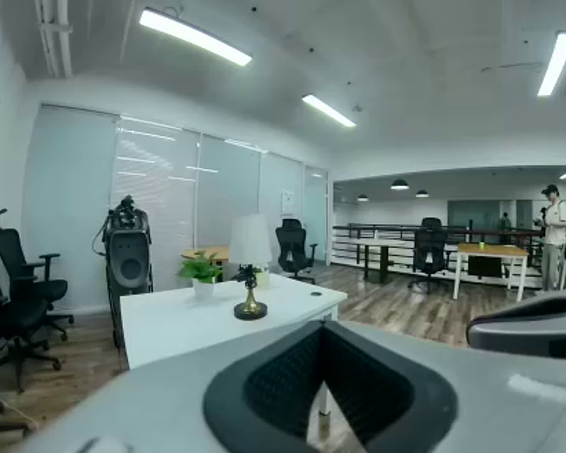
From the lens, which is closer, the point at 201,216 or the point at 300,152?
the point at 201,216

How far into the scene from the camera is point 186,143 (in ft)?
8.770

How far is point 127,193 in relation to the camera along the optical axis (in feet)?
7.404

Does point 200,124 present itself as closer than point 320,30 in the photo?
No

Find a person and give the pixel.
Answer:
(552,233)

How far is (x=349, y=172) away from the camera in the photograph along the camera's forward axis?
167.06 inches

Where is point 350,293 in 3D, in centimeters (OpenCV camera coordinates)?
(96.1, 99.9, 284.6)

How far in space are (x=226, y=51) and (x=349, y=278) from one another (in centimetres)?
374.8

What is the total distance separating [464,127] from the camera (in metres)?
2.506

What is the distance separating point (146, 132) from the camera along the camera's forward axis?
2.334 metres

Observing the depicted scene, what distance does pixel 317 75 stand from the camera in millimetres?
2862

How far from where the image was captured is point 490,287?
226.4 cm

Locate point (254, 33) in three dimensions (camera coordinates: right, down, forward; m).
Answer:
(-0.472, -2.467, 2.109)

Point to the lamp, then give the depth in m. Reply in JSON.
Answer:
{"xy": [249, 273], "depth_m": 0.756}

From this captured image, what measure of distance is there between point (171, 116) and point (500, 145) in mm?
5030

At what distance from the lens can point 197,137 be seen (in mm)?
2758

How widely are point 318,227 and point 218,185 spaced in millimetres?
2342

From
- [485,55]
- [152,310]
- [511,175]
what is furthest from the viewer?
[511,175]

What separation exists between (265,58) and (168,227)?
8.815 feet
